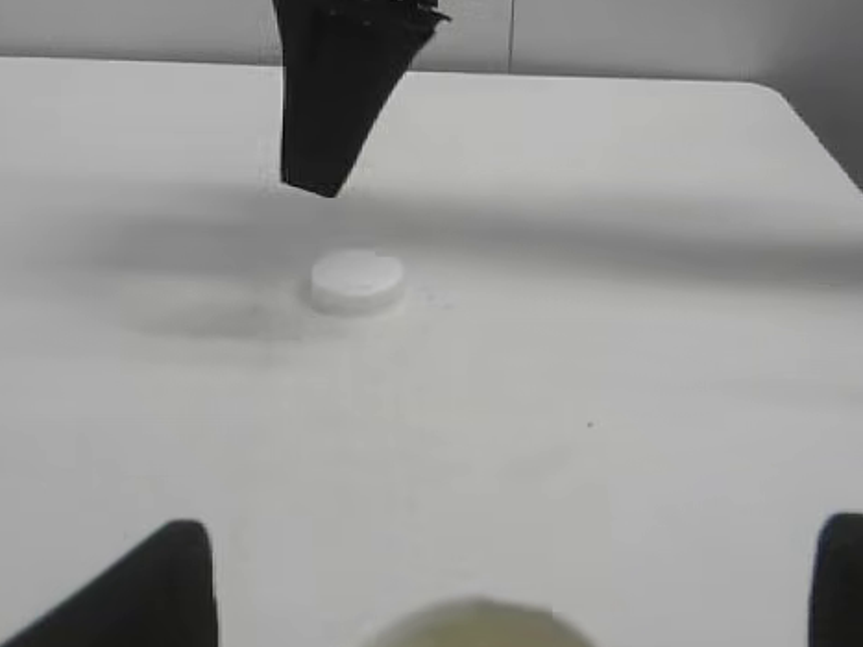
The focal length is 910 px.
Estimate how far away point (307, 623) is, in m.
0.266
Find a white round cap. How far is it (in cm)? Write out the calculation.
Pixel: (352, 281)
Edge pixels: (309, 282), (403, 282)
Apparent size = 403 - 309 = 94 px
Physical size: about 4.3 cm
Distance from the camera = focal length * physical size / apparent size = 910 * 4.3 / 94 = 41.6 cm
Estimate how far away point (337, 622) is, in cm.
26.6
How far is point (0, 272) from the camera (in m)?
0.430
